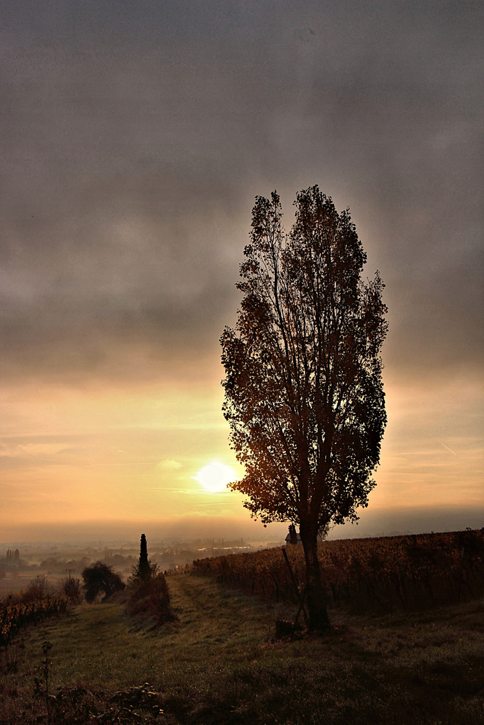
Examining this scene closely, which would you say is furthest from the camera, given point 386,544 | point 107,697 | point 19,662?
point 386,544

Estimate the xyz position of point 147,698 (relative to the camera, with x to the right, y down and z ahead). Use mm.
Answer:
(-2403, 8560, 11039)

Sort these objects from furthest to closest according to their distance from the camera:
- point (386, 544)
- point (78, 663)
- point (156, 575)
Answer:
1. point (156, 575)
2. point (386, 544)
3. point (78, 663)

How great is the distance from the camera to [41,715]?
984 centimetres

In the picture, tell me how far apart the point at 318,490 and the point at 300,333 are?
7182mm

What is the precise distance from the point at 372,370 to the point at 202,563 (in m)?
37.7

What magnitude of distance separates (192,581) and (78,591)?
2514cm

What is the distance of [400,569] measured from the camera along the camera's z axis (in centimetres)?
2270

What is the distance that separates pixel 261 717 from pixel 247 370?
12.8m

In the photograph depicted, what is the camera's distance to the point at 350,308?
20.6 meters

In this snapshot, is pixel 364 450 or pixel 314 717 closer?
pixel 314 717

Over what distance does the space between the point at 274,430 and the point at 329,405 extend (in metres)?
2.68

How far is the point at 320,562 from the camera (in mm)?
29312

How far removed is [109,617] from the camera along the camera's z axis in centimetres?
3394

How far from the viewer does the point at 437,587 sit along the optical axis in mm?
22016

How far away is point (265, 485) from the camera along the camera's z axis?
19484mm

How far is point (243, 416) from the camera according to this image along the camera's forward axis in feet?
64.8

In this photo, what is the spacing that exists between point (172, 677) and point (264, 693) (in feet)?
13.2

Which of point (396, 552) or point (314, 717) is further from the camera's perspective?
point (396, 552)

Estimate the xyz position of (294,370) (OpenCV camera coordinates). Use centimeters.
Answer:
(241, 39, 2009)

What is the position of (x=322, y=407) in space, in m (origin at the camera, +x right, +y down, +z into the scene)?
(3.55, 1.98, 19.19)

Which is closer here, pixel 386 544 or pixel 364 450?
pixel 364 450

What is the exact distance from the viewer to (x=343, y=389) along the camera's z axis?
1964 cm
